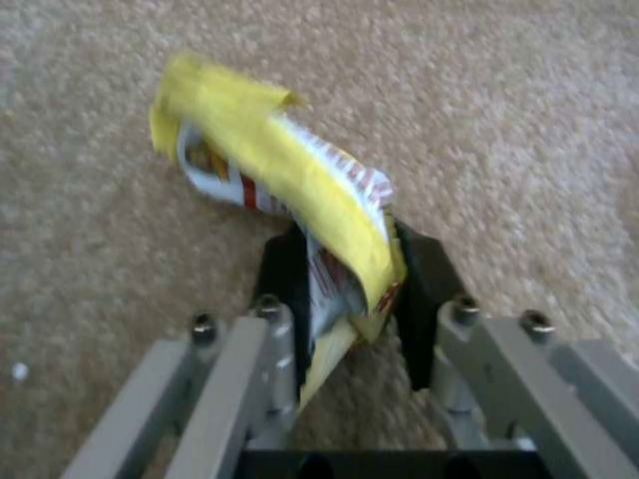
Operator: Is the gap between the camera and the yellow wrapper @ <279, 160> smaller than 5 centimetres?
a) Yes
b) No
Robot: b)
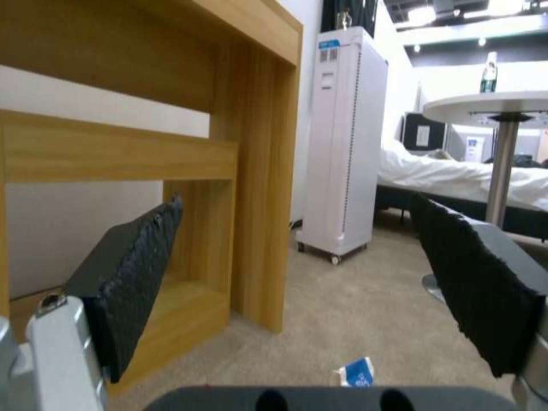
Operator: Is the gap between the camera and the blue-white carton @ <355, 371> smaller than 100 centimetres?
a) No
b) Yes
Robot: b)
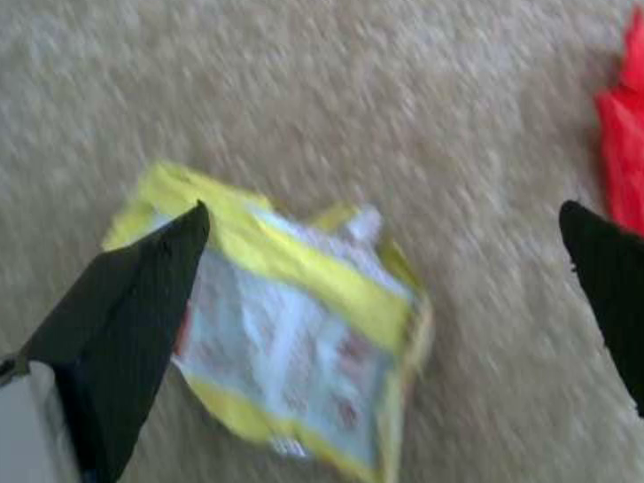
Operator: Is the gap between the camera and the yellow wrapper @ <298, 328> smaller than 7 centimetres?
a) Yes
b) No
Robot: b)
